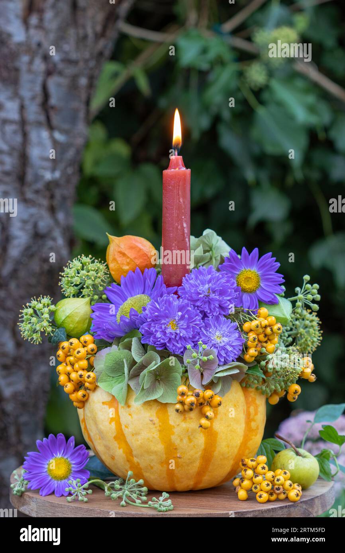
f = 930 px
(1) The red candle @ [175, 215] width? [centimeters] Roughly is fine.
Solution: 2 centimeters
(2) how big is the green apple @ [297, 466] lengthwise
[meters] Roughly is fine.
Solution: 0.04 meters, roughly.
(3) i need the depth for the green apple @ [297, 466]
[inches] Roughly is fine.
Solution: The camera is 29 inches from the green apple @ [297, 466].
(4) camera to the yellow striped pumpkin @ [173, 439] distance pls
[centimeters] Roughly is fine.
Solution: It's 71 centimeters away.
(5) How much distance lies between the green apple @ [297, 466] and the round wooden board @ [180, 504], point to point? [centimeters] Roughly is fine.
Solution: Approximately 10 centimeters.
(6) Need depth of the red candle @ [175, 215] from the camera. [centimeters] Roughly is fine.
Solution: Maybe 75 centimeters.
